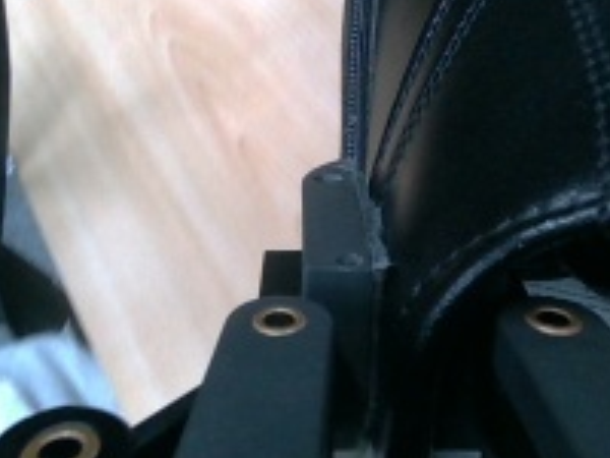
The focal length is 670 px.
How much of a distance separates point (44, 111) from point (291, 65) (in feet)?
0.562

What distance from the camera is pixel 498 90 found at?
9.3 centimetres

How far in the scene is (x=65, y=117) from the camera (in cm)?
40.9

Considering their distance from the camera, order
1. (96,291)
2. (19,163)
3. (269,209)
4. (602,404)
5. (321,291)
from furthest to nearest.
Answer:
(19,163) → (96,291) → (269,209) → (321,291) → (602,404)

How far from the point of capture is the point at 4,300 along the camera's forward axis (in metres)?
0.493

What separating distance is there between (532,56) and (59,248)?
337 mm

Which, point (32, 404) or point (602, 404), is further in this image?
point (32, 404)

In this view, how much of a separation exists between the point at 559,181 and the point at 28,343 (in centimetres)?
38.4

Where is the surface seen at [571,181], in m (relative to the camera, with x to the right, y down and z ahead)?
(0.032, -0.006, 0.079)

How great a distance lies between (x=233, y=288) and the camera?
12.89 inches

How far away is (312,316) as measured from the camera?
77 mm

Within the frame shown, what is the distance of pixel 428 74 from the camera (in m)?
0.112

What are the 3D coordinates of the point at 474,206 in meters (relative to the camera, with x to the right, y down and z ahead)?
(0.022, -0.003, 0.085)

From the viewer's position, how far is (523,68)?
0.092 meters

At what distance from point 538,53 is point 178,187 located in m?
0.284

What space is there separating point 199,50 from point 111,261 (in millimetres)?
130

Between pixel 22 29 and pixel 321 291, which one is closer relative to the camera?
pixel 321 291

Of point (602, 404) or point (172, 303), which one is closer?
point (602, 404)

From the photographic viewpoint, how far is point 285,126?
1.122 feet

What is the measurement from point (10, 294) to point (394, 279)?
1.520 feet

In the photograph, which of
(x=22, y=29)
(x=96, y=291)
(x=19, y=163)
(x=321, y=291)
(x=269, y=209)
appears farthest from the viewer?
(x=22, y=29)

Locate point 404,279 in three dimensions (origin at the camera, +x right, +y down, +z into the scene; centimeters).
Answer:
(1.3, 0.6, 8.6)

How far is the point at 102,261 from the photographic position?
36.4 cm
